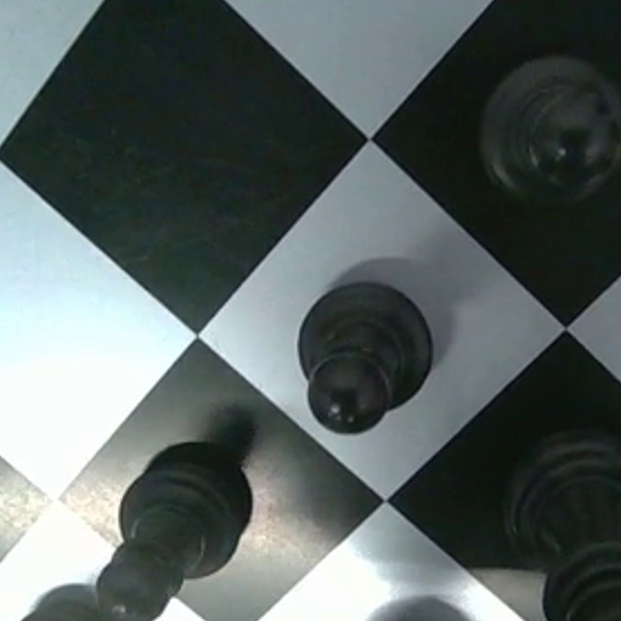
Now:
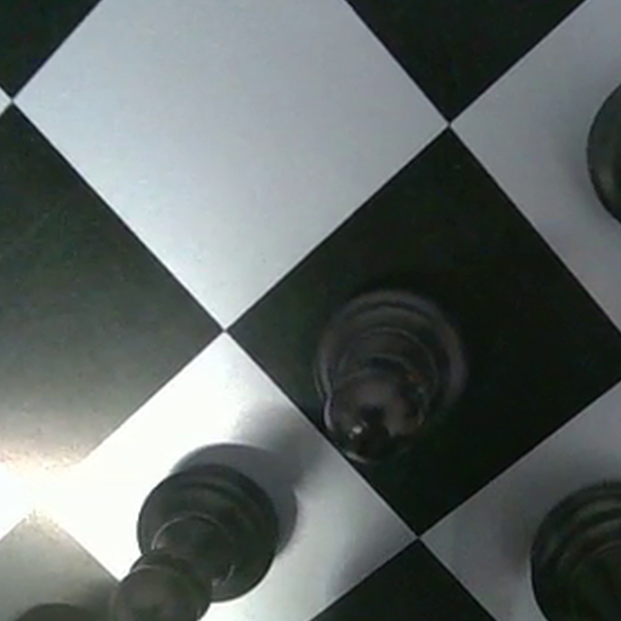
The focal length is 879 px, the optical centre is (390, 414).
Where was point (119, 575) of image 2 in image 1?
out of view
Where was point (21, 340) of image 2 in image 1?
out of view
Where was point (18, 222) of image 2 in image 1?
out of view
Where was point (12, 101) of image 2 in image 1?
out of view
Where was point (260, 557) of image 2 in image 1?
out of view
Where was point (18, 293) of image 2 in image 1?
out of view
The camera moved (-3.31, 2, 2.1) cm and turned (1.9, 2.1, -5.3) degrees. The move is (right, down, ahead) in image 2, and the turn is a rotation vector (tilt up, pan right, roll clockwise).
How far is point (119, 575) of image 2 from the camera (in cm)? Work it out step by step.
Same point in image 1: out of view, so can't triangulate
Depth by eye: about 10.5 cm
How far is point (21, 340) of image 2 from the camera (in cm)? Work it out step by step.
Same point in image 1: out of view, so can't triangulate
Depth by eye: about 9.7 cm
